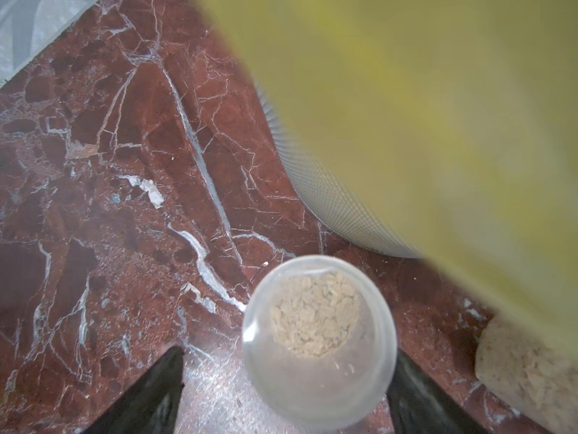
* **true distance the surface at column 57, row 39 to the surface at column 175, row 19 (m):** 0.141
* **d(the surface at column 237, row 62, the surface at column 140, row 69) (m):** 0.107
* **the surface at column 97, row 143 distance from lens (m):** 0.243
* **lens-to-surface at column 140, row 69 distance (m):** 0.256
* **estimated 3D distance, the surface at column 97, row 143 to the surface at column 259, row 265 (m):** 0.205
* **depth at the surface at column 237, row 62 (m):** 0.250
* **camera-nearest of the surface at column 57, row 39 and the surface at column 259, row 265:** surface at column 259, row 265
